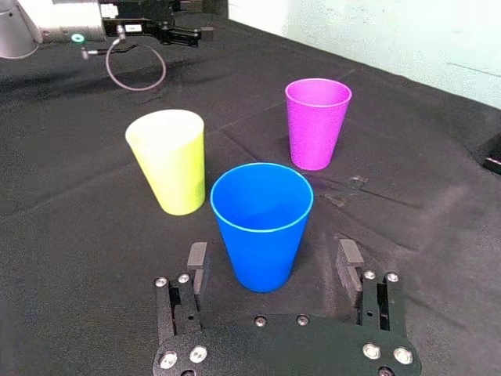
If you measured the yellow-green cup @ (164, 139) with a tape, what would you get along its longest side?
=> 9.2 centimeters
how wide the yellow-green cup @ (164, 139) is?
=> 5.3 centimeters
